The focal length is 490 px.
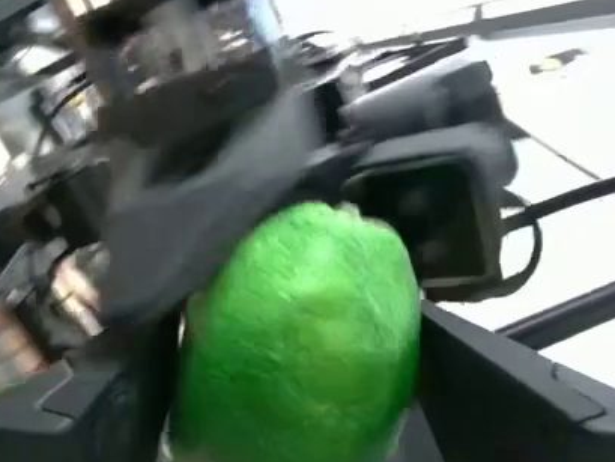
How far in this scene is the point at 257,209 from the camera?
9.7cm

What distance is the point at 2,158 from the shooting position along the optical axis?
0.59 meters

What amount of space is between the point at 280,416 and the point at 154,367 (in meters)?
0.02

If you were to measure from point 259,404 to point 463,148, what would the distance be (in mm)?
110

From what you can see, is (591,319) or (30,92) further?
(30,92)

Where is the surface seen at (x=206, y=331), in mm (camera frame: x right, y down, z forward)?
(-18, 18, 84)

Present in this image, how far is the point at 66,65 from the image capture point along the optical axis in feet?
7.42

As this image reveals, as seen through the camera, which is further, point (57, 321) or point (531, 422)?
point (57, 321)

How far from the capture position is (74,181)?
18.30 inches

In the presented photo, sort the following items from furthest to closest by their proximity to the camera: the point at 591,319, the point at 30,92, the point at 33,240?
the point at 30,92 → the point at 591,319 → the point at 33,240

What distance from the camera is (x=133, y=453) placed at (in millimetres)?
72

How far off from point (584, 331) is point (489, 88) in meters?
0.49

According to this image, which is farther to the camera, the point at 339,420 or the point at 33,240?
the point at 33,240

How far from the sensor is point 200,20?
0.457 ft

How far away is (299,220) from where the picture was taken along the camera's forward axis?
8.9 centimetres

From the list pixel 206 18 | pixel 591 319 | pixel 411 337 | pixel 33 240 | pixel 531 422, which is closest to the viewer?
pixel 531 422

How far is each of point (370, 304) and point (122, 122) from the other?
9.0 cm

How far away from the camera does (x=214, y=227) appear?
0.293ft

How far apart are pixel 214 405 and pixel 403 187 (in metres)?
0.11

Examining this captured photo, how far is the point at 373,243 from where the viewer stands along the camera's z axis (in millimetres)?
89

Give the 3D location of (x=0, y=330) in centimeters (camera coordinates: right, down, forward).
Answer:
(-31.2, 10.1, 46.3)

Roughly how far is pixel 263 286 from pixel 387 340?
0.02 metres

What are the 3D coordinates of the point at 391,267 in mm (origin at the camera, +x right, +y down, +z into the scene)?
(15, 7, 90)
